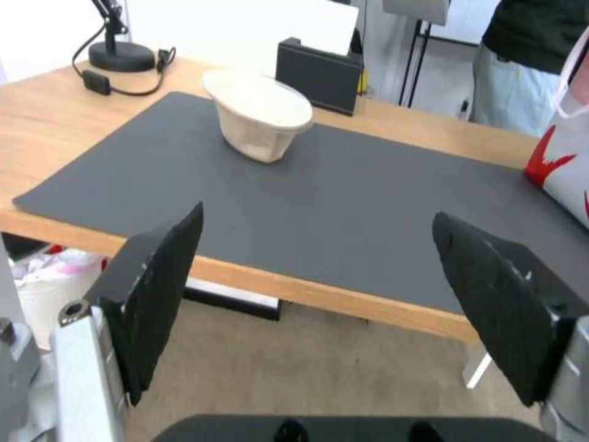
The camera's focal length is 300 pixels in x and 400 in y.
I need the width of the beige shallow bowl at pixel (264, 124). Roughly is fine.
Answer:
About 15 cm.
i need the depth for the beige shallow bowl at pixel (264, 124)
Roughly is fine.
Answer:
Approximately 41 cm.
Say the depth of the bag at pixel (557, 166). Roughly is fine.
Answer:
The camera is 51 cm from the bag at pixel (557, 166).
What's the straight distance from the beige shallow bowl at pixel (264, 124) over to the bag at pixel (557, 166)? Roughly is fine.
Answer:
50 cm
